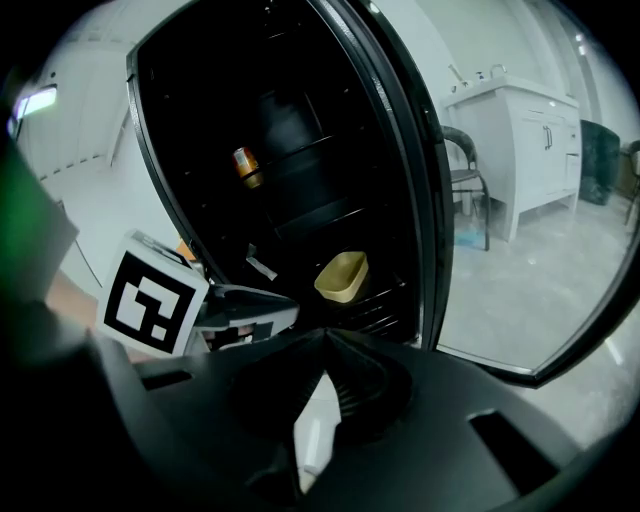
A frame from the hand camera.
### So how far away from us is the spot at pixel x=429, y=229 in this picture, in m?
0.176m

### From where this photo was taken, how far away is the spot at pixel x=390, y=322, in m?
0.402m

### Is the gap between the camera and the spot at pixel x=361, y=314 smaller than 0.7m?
Yes

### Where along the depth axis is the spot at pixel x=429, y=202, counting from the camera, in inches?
6.1in

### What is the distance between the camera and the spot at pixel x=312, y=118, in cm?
36.1cm

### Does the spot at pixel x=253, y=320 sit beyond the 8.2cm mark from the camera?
Yes

